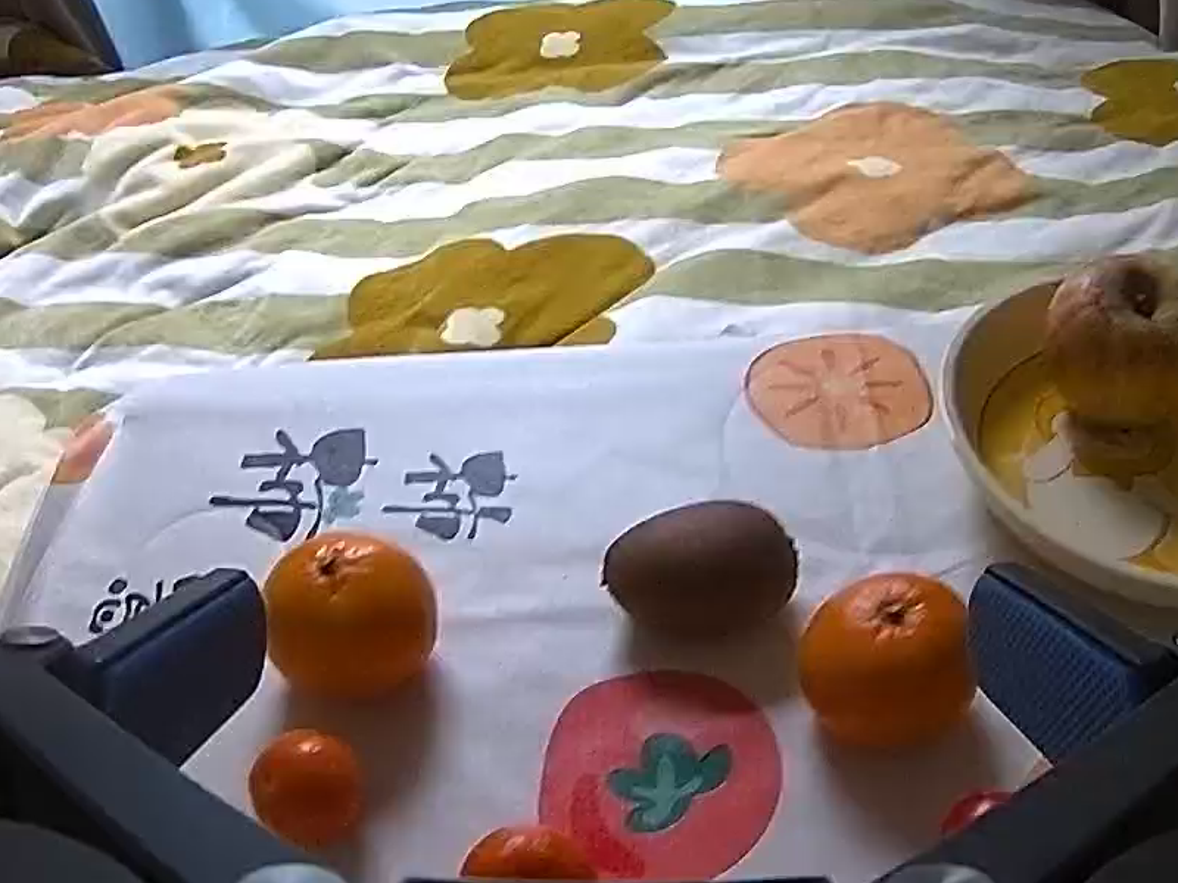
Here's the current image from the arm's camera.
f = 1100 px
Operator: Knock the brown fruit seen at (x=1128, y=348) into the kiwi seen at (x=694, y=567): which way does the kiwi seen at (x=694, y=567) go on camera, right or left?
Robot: Left
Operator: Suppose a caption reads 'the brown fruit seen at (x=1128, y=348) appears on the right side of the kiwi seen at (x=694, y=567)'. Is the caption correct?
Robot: Yes
